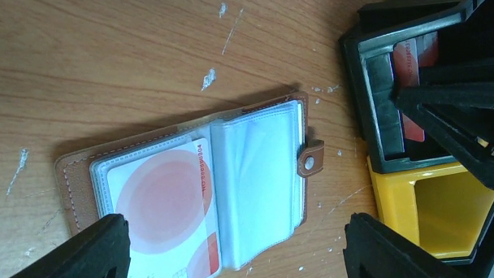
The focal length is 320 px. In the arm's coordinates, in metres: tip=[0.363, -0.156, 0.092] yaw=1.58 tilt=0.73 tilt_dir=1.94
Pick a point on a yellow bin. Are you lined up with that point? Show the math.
Yellow bin: at (437, 206)
Spot straight below the gripper: (141, 172)
Offset right in the picture ≈ 0.311 m
Offset up in the picture ≈ -0.107 m
Picture right, in the arm's axes = (cos(yaw), sin(yaw)) = (cos(1.58), sin(1.58)) = (-0.009, 1.000)
Picture up, in the arm's axes = (-sin(yaw), cos(yaw)) = (-1.000, -0.009)
Move = offset right · picture right + offset up · picture up = 0.311 · (-0.009, 1.000) + (-0.107) · (-1.000, -0.009) = (0.104, 0.312) m
Target = tip + move = (0.363, -0.156) + (0.104, 0.312) = (0.467, 0.156) m
Distance to move = √(0.104² + 0.312²) = 0.329 m
Lined up (within 0.02 m)? 0.329 ≥ 0.02, so no
